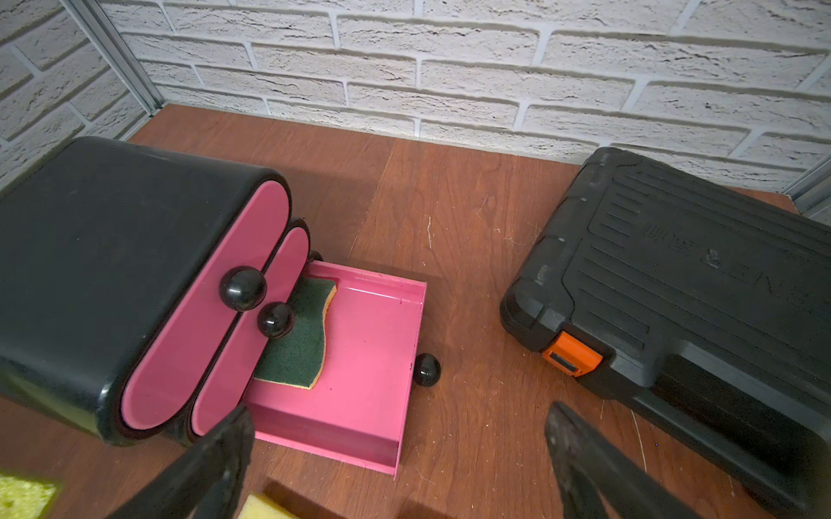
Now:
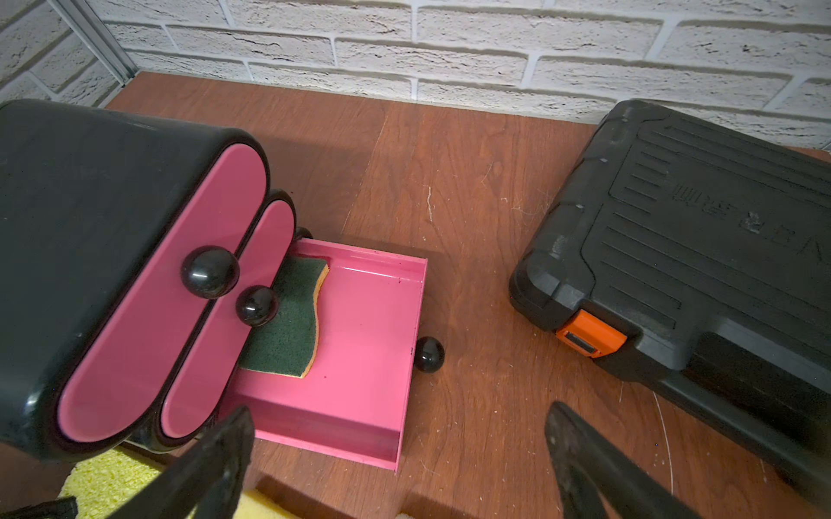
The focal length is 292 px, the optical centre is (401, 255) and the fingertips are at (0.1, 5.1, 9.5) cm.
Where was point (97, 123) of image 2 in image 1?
[154, 161]
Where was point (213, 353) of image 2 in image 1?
[235, 362]
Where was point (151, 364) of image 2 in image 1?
[188, 367]
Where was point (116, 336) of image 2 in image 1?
[168, 340]
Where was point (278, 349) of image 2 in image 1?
[290, 361]
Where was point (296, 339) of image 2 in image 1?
[306, 353]
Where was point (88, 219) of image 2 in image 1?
[147, 241]
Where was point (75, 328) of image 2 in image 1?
[140, 331]
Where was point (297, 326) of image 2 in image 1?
[308, 341]
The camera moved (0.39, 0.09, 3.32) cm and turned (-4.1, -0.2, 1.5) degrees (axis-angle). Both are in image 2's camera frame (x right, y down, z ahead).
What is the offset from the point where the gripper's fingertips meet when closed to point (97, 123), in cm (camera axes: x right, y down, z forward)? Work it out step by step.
Same point in image 1: (154, 161)
Lens distortion: small
With the camera's turn undone = (154, 161) rotated by (4.1, 0.2, -1.5) degrees = (147, 144)
Disparity in x = 147 − 97 = 50 px
Pixels from centre = 147 − 401 = -254 px
Depth = (focal length × move right − pixels from centre × move ahead) ÷ disparity = (292 × 0.39 − (-254) × 3.32) ÷ 50 = (113.88 − (-843.28)) ÷ 50 = 957.16 ÷ 50 = 19.1 cm
Right of the camera ≈ -19.9 cm
Down from the camera ≈ -8.1 cm
Offset = (right, down, depth) − fingertips = (-19.9, -8.1, 19.1) − (0.1, 5.1, 9.5) = (-20.0, -13.2, 9.6) cm
If I closed now, would that point be between the fingertips? no
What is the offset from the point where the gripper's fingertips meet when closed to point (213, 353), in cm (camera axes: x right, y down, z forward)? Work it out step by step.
Same point in image 1: (235, 362)
Lens distortion: small
With the camera's turn undone = (235, 362) rotated by (4.1, 0.2, -1.5) degrees = (243, 343)
Disparity in x = 243 − 213 = 30 px
Pixels from centre = 243 − 401 = -158 px
Depth = (focal length × move right − pixels from centre × move ahead) ÷ disparity = (292 × 0.39 − (-158) × 3.32) ÷ 30 = (113.88 − (-524.56)) ÷ 30 = 638.44 ÷ 30 = 21.3 cm
Right of the camera ≈ -13.7 cm
Down from the camera ≈ 6.7 cm
Offset = (right, down, depth) − fingertips = (-13.7, 6.7, 21.3) − (0.1, 5.1, 9.5) = (-13.8, 1.6, 11.8) cm
If I closed now, would that point be between the fingertips? no
